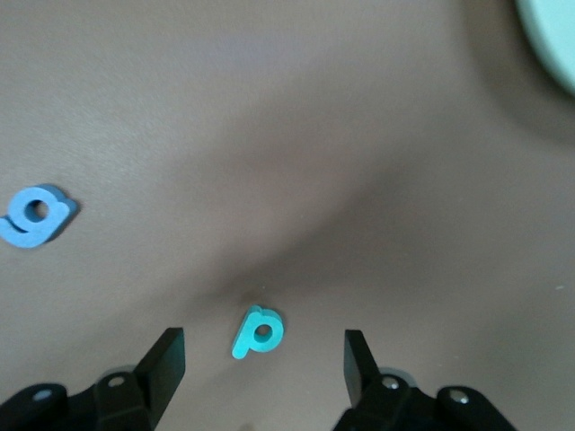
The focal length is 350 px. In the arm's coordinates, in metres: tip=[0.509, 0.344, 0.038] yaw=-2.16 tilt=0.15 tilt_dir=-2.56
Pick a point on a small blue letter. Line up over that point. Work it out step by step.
Small blue letter: at (258, 316)
Where the gripper would land: (261, 308)
Error right in the image ≈ -0.002 m
Error up in the image ≈ -0.004 m
Image right, in the arm's axes = (cos(yaw), sin(yaw)) = (cos(-2.16), sin(-2.16)) = (-0.556, -0.831)
Image up, in the arm's axes = (-sin(yaw), cos(yaw)) = (0.831, -0.556)
Move = error right × image right + error up × image up = -0.002 × (-0.556, -0.831) + (-0.004) × (0.831, -0.556) = (-0.002, 0.004) m
New position = tip + move = (0.509, 0.344) + (-0.002, 0.004) = (0.507, 0.348) m
Length of the move = √((-0.002)² + 0.004²) = 0.004 m
Already lined up (within 0.02 m)? 0.004 < 0.02, so yes
